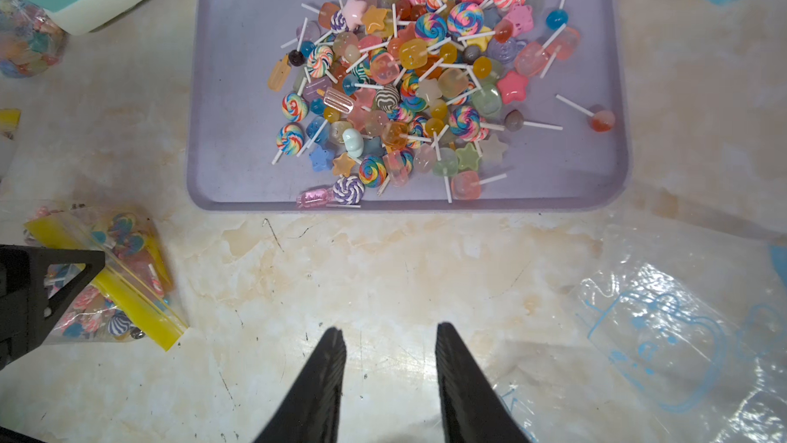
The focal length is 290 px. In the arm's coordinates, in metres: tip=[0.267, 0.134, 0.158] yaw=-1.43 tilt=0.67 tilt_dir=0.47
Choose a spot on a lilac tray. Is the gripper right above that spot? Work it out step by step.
Lilac tray: pixel (236, 62)
Going straight down, the gripper lands at: (437, 276)
Error right in the picture ≈ -0.206 m
Error up in the picture ≈ 0.196 m
Picture right, in the arm's axes = (cos(yaw), sin(yaw)) = (cos(-1.43), sin(-1.43)) = (0.140, -0.990)
Picture up, in the arm's axes = (-sin(yaw), cos(yaw)) = (0.990, 0.140)
Move = error right * picture right + error up * picture up = -0.206 * (0.140, -0.990) + 0.196 * (0.990, 0.140) = (0.165, 0.231) m
Goal = tip + move = (0.267, 0.134) + (0.165, 0.231) = (0.432, 0.365) m
Distance to move = sqrt(0.165^2 + 0.231^2) = 0.284 m
Lined up (within 0.02 m)? 0.284 >= 0.02, so no
